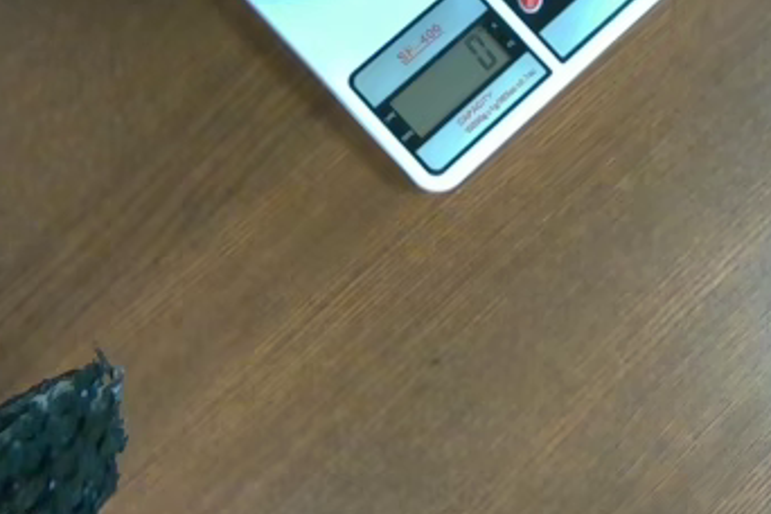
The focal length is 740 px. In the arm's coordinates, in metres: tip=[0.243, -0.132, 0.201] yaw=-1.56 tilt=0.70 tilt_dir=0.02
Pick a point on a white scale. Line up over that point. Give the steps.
White scale: pixel (449, 41)
Where the gripper would land: (473, 365)
Gap right in the picture ≈ -0.011 m
Gap up in the picture ≈ 0.132 m
Picture right, in the arm's axes = (cos(yaw), sin(yaw)) = (cos(-1.56), sin(-1.56)) = (0.011, -1.000)
Picture up, in the arm's axes = (-sin(yaw), cos(yaw)) = (1.000, 0.011)
Move = gap right * picture right + gap up * picture up = -0.011 * (0.011, -1.000) + 0.132 * (1.000, 0.011) = (0.132, 0.012) m
New position = tip + move = (0.243, -0.132) + (0.132, 0.012) = (0.375, -0.120) m
Distance to move = sqrt(0.132^2 + 0.012^2) = 0.133 m
Lined up before the move (within 0.02 m)? 0.133 >= 0.02, so no
